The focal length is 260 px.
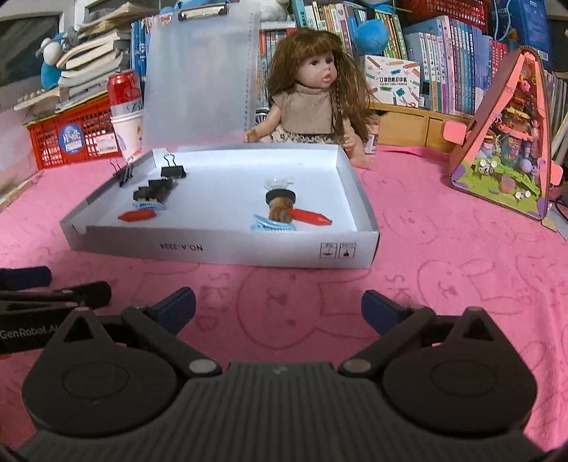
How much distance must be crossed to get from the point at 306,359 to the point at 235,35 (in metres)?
0.495

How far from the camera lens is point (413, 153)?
1.508ft

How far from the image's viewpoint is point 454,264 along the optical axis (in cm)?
20.2

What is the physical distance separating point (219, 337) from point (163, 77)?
471mm

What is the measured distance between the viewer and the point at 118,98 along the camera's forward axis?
1.211ft

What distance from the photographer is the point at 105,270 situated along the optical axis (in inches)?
7.64

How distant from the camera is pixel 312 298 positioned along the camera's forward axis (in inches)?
7.02

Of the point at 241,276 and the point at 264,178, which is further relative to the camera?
the point at 264,178

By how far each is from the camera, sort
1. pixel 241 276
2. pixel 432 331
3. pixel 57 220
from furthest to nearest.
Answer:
1. pixel 57 220
2. pixel 241 276
3. pixel 432 331

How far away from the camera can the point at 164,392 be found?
44mm

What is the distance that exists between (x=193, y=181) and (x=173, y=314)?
0.858ft

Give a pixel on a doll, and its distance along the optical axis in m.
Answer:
(312, 103), 0.386 m

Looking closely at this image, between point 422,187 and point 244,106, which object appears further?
point 244,106

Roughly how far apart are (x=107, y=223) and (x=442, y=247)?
353 mm

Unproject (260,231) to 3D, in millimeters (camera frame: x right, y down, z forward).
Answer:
(-15, 3, 185)

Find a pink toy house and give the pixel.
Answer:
(508, 142)

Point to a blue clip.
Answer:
(272, 226)

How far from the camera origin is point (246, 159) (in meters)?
0.378

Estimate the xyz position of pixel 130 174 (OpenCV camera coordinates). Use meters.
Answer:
(-0.210, -0.073, 0.320)

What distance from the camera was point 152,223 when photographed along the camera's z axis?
0.835 feet

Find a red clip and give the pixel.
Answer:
[311, 217]
